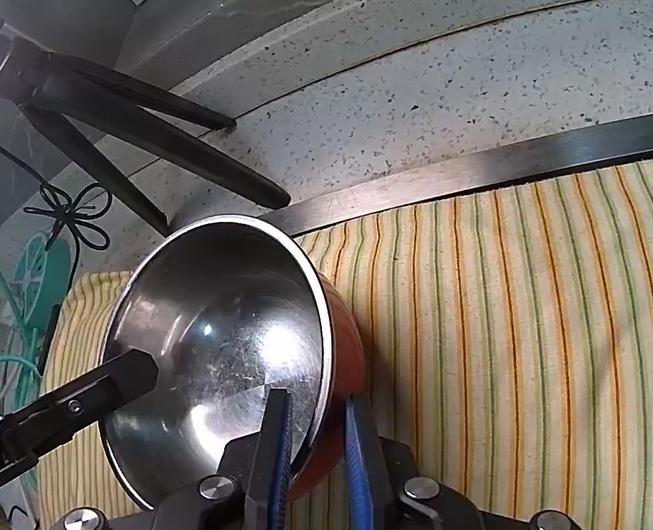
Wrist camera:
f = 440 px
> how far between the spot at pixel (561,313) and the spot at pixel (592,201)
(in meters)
0.045 m
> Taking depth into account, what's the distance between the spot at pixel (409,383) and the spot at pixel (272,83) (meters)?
0.201 m
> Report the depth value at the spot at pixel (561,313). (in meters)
0.122 m
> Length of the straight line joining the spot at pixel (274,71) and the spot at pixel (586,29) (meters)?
0.181 m
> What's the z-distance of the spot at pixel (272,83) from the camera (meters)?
0.256 m
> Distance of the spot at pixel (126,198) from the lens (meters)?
0.240 m
